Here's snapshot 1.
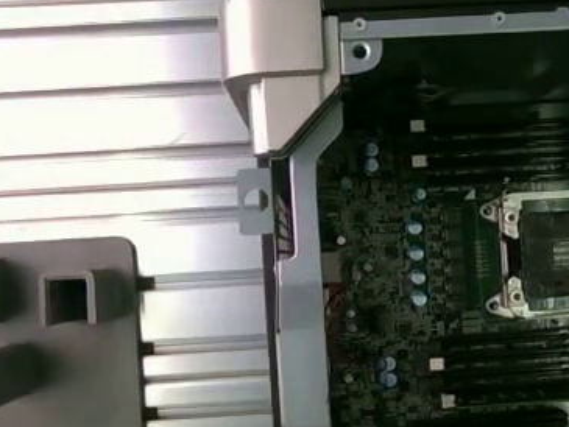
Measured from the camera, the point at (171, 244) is 38.6 cm away.
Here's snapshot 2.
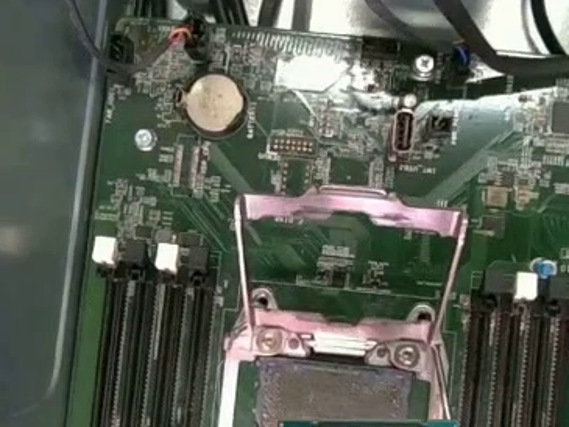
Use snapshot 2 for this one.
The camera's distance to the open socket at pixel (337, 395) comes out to 20.6 cm.
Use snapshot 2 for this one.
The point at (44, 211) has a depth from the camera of 19.3 cm.
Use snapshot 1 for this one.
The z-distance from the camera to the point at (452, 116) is 36.1 cm.
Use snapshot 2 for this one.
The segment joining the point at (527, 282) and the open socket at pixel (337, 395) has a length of 7.3 cm.
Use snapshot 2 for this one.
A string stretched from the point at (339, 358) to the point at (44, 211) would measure 10.4 cm.
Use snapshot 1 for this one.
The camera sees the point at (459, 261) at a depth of 35.2 cm.
